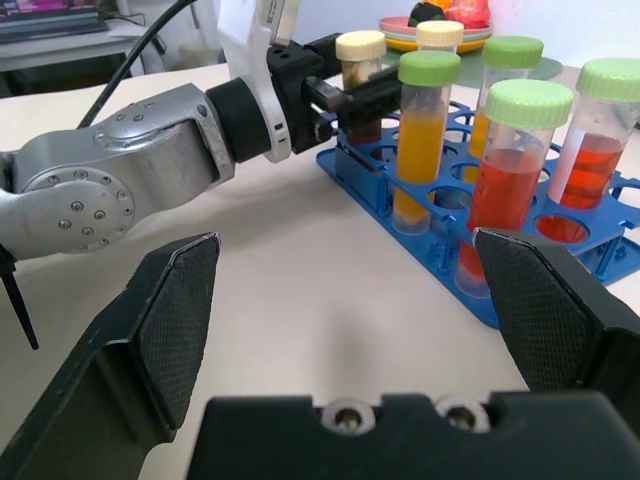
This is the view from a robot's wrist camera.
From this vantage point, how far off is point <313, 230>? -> About 29.0 cm.
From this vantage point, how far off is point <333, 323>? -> About 22.0 cm.
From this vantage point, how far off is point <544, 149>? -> About 17.2 cm.
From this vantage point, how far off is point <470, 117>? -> About 33.2 cm.
